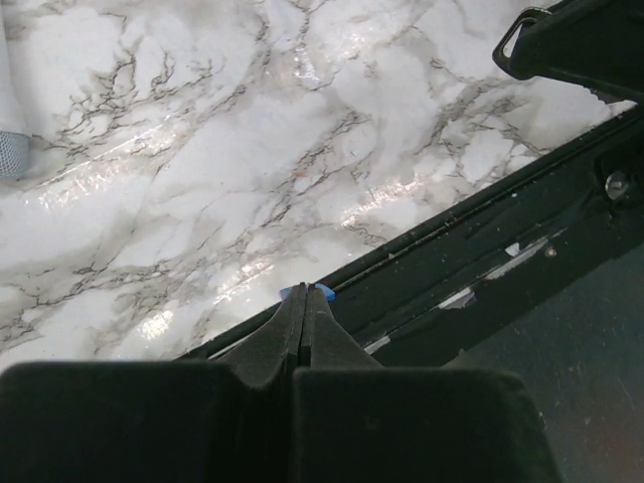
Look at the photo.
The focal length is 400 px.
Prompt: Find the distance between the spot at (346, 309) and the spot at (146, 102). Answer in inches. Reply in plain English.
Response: The actual distance between the spot at (346, 309) and the spot at (146, 102) is close to 9.5 inches.

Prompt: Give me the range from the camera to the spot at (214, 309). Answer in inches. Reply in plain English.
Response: The depth of the spot at (214, 309) is 13.4 inches.

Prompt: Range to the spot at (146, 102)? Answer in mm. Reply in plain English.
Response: The spot at (146, 102) has a depth from the camera of 299 millimetres.

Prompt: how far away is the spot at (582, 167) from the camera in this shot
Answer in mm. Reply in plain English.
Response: Seen from the camera, the spot at (582, 167) lies at a depth of 401 millimetres.

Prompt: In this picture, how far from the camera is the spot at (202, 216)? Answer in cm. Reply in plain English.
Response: From the lens, the spot at (202, 216) is about 32.4 centimetres away.

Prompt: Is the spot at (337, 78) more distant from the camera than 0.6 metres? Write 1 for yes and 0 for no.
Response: 0

